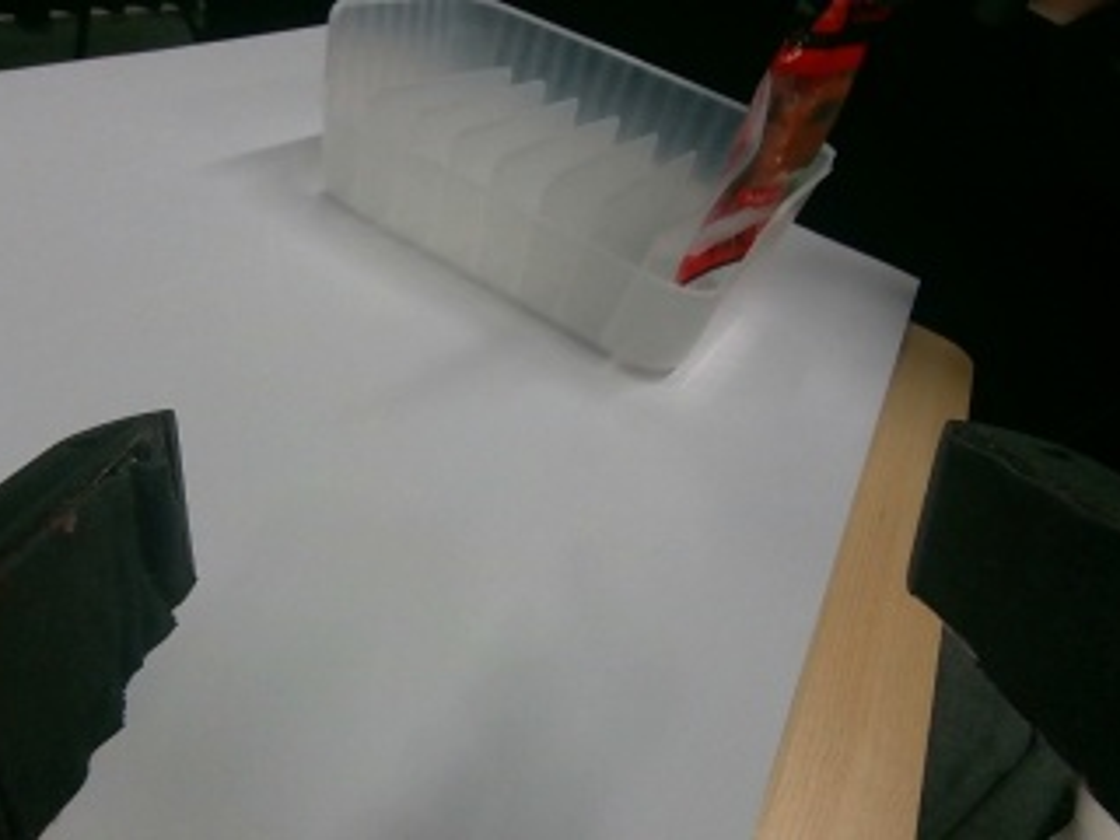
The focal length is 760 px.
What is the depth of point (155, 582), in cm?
8.2
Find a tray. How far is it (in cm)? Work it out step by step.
Position in the image: (526, 173)
Endpoints: (328, 64), (750, 268)
Size in pixels = √((750 - 328)² + (268 - 64)²) = 469 px
Real size ≈ 22.7 cm
Depth = focal length × real size / size in pixels = 760 × 22.7 / 469 = 36.8 cm
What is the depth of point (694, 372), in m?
0.364
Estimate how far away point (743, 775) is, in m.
0.213
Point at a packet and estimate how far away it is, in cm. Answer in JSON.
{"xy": [771, 141], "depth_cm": 30.3}
